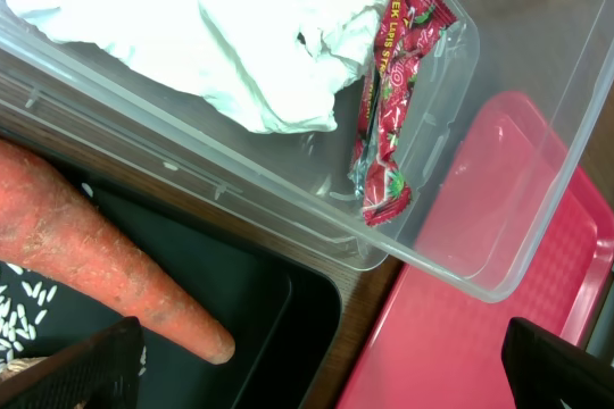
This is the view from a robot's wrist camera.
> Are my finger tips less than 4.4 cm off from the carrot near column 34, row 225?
No
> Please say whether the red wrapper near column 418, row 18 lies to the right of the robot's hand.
Yes
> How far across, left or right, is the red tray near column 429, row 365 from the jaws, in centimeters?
Close to 8.4 cm to the right.
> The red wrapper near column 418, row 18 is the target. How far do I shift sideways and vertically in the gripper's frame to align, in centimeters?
Go 4.8 cm to the right and 7.6 cm up.
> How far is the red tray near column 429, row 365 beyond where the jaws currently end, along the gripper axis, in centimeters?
14.1 cm from the fingertips.
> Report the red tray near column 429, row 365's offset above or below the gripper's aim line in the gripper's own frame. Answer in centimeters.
The gripper's vertical error to the red tray near column 429, row 365, expressed in its own frame, is 17.7 cm down.
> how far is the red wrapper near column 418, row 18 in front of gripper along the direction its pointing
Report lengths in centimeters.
About 14.3 cm.
